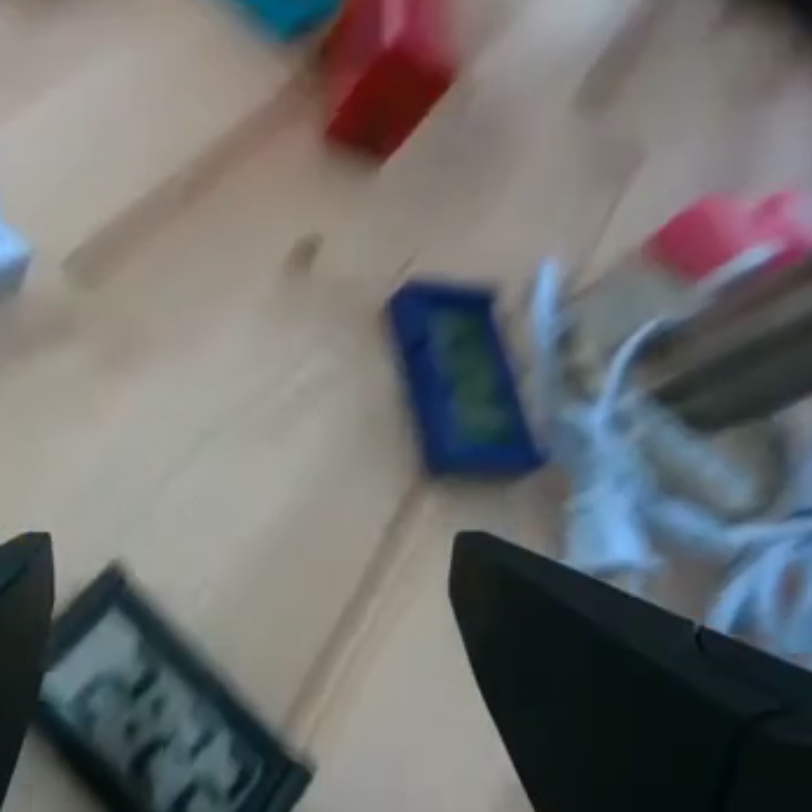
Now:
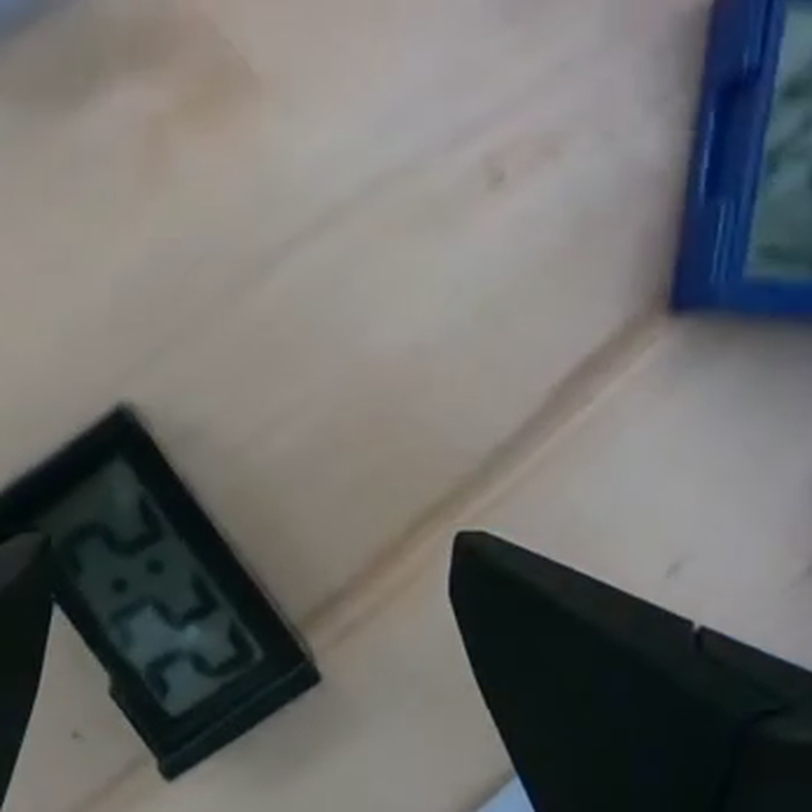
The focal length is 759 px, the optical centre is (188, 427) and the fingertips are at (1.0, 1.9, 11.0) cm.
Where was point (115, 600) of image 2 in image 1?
[130, 746]
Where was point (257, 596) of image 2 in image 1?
[244, 714]
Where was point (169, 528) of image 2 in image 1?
[163, 664]
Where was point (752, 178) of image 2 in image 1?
[444, 389]
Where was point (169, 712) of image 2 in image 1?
out of view
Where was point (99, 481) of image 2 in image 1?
[100, 632]
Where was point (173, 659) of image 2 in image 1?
[190, 794]
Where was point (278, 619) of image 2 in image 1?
[265, 732]
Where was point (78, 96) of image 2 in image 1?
[17, 359]
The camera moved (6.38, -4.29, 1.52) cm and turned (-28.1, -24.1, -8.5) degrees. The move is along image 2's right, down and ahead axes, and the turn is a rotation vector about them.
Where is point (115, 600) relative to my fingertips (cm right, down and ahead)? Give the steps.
Same point in image 1: (130, 746)
Lens distortion: small
Corrected for the turn = (130, 746) rotated by (28.1, 24.1, 8.5) degrees = (439, 371)
Parallax in x = 439 - 115 = 324 px
Pixels from centre = 439 - 188 = 251 px
Depth = (focal length * move right - pixels from centre * move ahead) / parallax = (759 * 6.38 - 251 * 1.52) / 324 = (4842.42 - 381.52) / 324 = 4460.9 / 324 = 13.8 cm
Right of the camera = (x - centre x) * depth / focal length = (115 - 188) * 13.8 / 759 = -1.3 cm
Down from the camera = (y - centre y) * depth / focal length = (600 - 427) * 13.8 / 759 = 3.1 cm
Offset = (right, down, depth) - fingertips = (-1.3, 3.1, 13.8) - (1.0, 1.9, 11.0) = (-2.3, 1.2, 2.8) cm
Between the fingers? no
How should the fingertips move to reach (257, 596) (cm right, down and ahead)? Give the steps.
Same point in image 1: (244, 714)
Lens distortion: small
Corrected for the turn = (244, 714) rotated by (28.1, 24.1, 8.5) degrees = (567, 366)
Parallax in x = 567 - 257 = 310 px
Pixels from centre = 567 - 188 = 379 px
Depth = (focal length * move right - pixels from centre * move ahead) / parallax = (759 * 6.38 - 379 * 1.52) / 310 = (4842.42 - 576.08) / 310 = 4266.34 / 310 = 13.8 cm
Right of the camera = (x - centre x) * depth / focal length = (257 - 188) * 13.8 / 759 = 1.3 cm
Down from the camera = (y - centre y) * depth / focal length = (596 - 427) * 13.8 / 759 = 3.1 cm
Offset = (right, down, depth) - fingertips = (1.3, 3.1, 13.8) - (1.0, 1.9, 11.0) = (0.3, 1.2, 2.8) cm
Between the fingers? no
